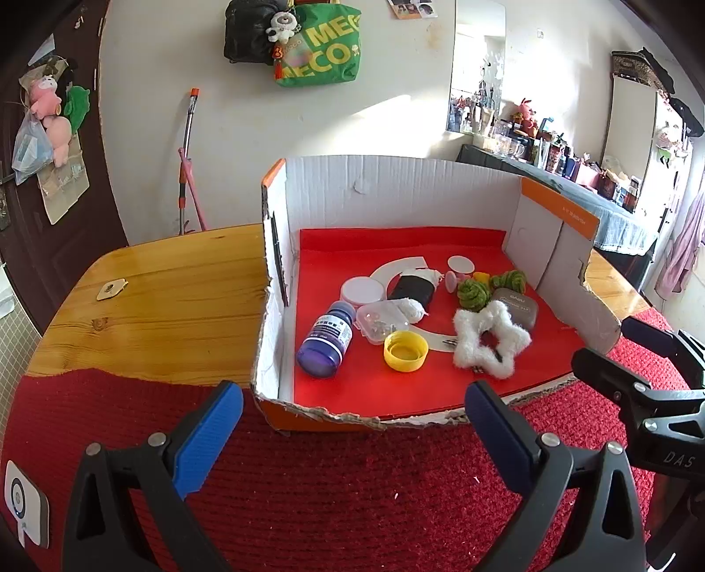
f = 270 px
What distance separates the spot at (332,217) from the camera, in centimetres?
27.8 centimetres
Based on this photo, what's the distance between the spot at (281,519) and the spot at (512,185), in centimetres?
38.1 centimetres
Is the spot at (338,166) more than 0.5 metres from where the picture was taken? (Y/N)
N
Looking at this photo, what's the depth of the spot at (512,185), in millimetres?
263 millimetres
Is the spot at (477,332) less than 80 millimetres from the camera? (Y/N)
N
